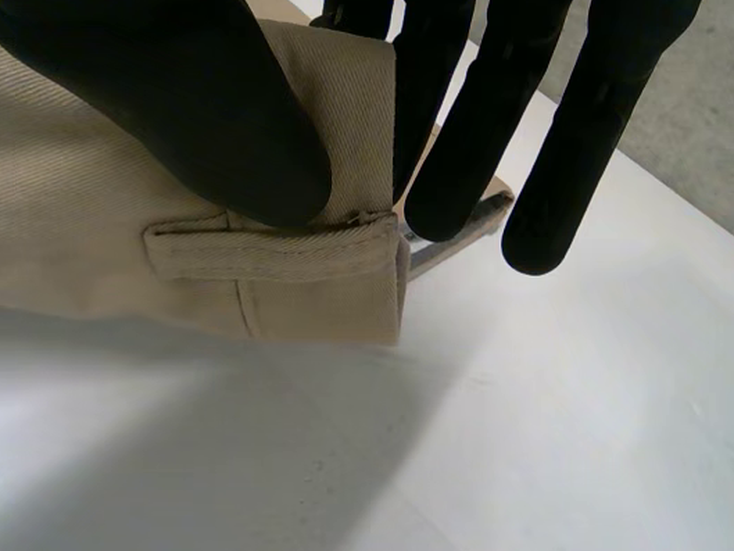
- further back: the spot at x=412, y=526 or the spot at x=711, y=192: the spot at x=711, y=192
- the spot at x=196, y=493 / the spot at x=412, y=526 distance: 6.9 cm
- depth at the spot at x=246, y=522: 15.5 cm
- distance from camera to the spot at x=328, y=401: 19.4 cm
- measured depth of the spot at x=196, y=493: 15.4 cm
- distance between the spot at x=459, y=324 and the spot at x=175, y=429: 13.9 cm
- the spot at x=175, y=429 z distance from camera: 16.3 cm
